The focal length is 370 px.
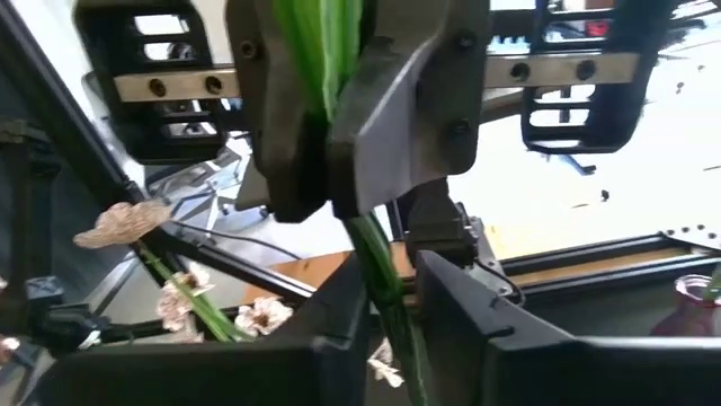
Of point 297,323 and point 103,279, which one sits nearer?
point 297,323

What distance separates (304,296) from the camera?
1.642ft

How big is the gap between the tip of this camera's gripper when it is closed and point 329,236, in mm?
655

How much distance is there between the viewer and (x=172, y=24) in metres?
0.13

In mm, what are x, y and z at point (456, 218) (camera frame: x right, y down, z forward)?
(116, 19, 475)

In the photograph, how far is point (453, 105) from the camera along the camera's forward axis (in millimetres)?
111

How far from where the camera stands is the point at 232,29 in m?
0.11

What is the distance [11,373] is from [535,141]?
8.554 ft

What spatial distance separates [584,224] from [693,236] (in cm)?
13.6

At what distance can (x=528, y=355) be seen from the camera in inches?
1.93

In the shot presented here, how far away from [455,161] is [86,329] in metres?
0.72

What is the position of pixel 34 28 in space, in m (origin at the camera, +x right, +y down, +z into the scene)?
(-0.315, -0.165, 0.344)

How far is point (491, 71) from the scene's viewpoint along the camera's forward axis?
12.2cm

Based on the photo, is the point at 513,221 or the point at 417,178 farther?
the point at 513,221

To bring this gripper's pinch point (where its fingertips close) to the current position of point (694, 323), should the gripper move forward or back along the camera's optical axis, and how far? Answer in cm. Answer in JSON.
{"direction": "forward", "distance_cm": 22.2}

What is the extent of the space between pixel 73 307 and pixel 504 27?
748 mm

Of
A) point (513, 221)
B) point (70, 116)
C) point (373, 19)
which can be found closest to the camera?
point (373, 19)

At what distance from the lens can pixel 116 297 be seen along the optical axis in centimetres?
221.9

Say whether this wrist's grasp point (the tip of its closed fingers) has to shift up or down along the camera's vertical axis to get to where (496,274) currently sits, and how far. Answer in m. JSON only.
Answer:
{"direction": "down", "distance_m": 0.084}

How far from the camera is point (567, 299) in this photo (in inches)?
19.66

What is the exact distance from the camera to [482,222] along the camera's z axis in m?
0.65

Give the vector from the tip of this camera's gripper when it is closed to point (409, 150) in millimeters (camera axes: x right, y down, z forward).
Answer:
(1, -33, -12)

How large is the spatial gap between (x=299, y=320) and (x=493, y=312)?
0.04m

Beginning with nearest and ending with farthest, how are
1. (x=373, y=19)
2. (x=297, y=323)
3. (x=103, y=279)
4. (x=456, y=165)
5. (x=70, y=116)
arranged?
(x=297, y=323) → (x=373, y=19) → (x=456, y=165) → (x=70, y=116) → (x=103, y=279)

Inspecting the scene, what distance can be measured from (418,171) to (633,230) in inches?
23.55

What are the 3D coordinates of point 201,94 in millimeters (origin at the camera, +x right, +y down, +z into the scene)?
(-60, -39, 131)

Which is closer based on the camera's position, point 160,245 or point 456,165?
point 456,165
